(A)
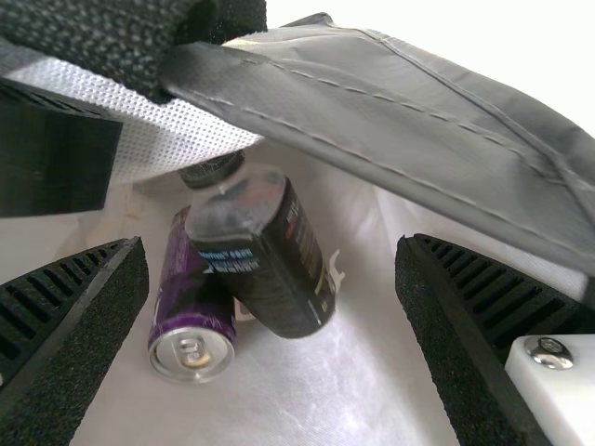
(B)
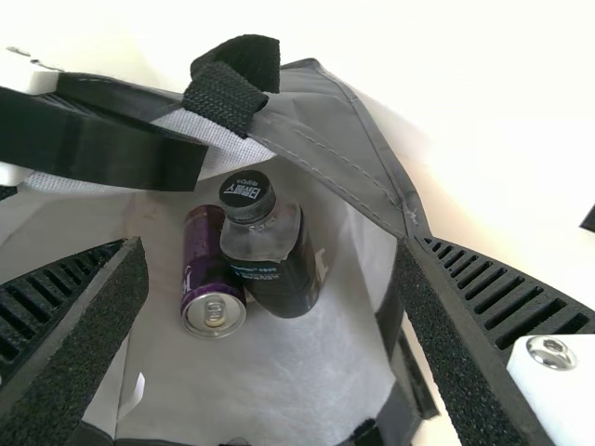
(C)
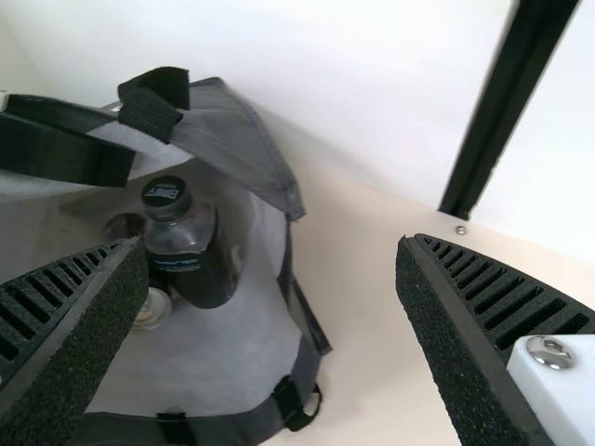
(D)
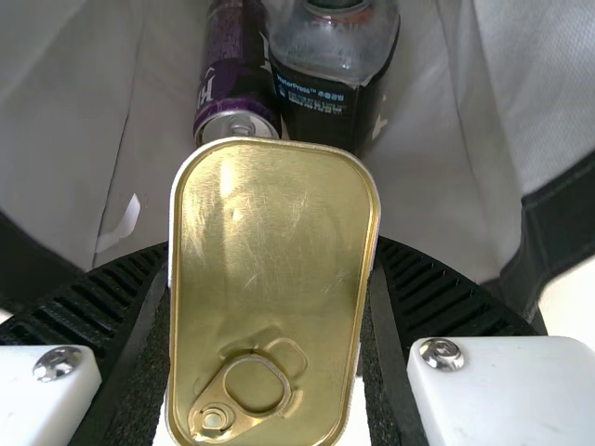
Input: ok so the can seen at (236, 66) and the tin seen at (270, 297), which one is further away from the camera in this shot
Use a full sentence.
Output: In terms of distance to the camera, between the can seen at (236, 66) and the tin seen at (270, 297) the larger belongs to the can.
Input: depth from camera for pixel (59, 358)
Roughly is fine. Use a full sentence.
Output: From the lens, pixel (59, 358) is about 63 mm away.
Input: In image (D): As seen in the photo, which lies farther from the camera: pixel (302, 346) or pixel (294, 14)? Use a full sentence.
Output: Of pixel (302, 346) and pixel (294, 14), the one farther from the camera is pixel (294, 14).
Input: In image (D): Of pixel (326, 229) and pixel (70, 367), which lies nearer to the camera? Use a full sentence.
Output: Checking pixel (326, 229) against pixel (70, 367), the one with less depth is pixel (70, 367).
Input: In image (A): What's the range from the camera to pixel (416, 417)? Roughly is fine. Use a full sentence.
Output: The range from the camera to pixel (416, 417) is 249 mm.
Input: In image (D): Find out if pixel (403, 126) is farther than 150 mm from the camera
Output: Yes
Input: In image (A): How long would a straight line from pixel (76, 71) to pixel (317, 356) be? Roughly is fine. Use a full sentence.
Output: From pixel (76, 71) to pixel (317, 356) it is 256 mm.
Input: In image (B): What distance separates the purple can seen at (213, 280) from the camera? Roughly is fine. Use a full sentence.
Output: The distance between the lens and the purple can seen at (213, 280) is 326 mm.
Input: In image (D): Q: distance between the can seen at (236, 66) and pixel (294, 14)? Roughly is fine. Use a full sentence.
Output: The actual distance between the can seen at (236, 66) and pixel (294, 14) is close to 57 mm.
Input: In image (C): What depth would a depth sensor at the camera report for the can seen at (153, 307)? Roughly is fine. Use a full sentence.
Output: The distance from the camera to the can seen at (153, 307) is 350 mm.
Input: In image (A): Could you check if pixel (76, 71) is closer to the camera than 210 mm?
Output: Yes
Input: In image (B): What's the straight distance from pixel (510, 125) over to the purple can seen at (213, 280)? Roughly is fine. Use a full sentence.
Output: The Euclidean distance from pixel (510, 125) to the purple can seen at (213, 280) measures 318 mm.
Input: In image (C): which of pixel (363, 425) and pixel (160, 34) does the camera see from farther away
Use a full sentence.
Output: Measured from the camera, the farther of pixel (363, 425) and pixel (160, 34) is pixel (160, 34).
